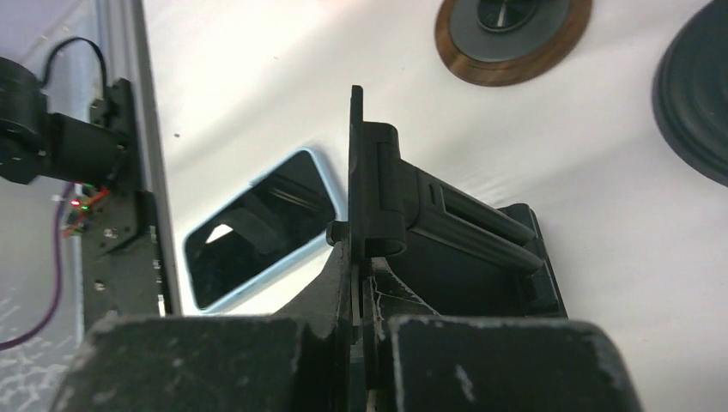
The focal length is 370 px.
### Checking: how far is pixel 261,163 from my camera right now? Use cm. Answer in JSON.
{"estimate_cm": 31.1}

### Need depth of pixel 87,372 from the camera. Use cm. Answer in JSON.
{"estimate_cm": 3.1}

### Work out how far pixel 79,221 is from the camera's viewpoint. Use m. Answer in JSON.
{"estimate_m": 0.391}

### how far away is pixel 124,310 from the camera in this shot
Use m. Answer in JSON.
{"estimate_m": 0.348}

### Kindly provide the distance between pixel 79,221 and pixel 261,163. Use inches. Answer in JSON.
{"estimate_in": 9.3}

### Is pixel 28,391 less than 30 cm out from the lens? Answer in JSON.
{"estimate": false}

